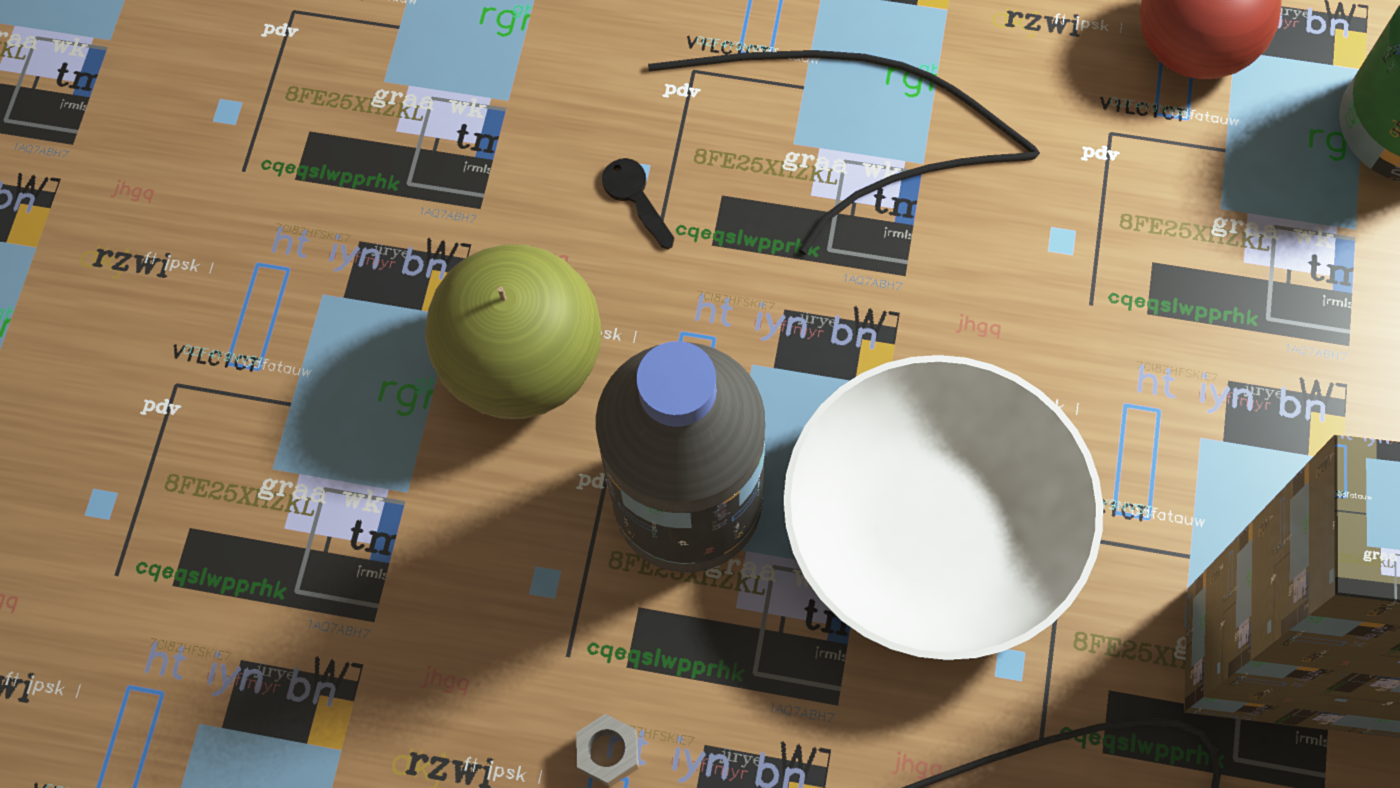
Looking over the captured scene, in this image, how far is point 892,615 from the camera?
76.3 centimetres

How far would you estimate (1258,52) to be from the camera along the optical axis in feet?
2.74

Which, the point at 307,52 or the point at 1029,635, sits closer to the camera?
the point at 1029,635

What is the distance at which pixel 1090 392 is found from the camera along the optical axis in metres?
0.81

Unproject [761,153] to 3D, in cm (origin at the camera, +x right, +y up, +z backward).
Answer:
(3.1, 12.0, -86.1)

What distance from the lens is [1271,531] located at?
649 mm

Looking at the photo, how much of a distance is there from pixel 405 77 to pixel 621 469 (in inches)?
11.74

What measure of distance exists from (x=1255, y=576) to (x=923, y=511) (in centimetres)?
16.8

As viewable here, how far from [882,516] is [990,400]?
0.07 metres

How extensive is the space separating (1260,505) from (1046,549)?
105 millimetres

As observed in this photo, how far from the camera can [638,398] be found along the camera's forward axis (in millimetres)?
672

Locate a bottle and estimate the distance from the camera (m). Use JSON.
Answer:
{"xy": [683, 454], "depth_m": 0.672}

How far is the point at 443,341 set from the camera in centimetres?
76.2

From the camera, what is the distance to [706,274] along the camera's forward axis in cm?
83.8

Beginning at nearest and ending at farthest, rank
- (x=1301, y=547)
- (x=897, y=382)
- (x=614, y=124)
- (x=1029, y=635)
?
(x=1301, y=547)
(x=1029, y=635)
(x=897, y=382)
(x=614, y=124)

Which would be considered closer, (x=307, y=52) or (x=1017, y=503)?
(x=1017, y=503)

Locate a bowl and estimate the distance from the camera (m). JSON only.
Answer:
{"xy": [943, 507], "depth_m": 0.789}

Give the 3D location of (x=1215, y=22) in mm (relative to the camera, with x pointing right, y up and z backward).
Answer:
(245, 176, -820)

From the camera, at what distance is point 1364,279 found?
83.0 cm
